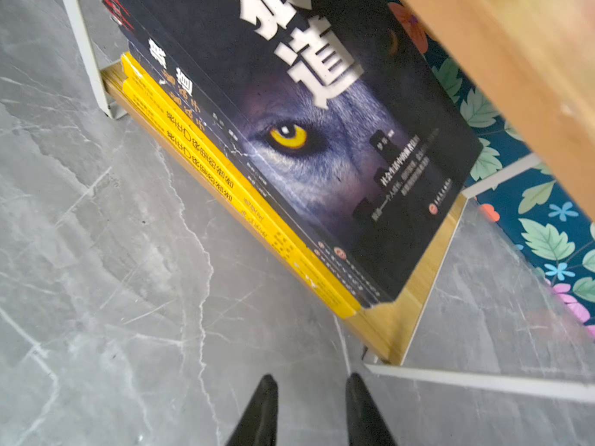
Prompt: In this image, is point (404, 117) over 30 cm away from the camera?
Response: No.

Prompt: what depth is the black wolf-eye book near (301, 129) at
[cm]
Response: Depth: 16.4 cm.

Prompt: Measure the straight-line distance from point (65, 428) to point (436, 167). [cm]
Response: They're about 26.6 cm apart.

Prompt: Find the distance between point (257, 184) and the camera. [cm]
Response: Roughly 18.0 cm from the viewpoint.

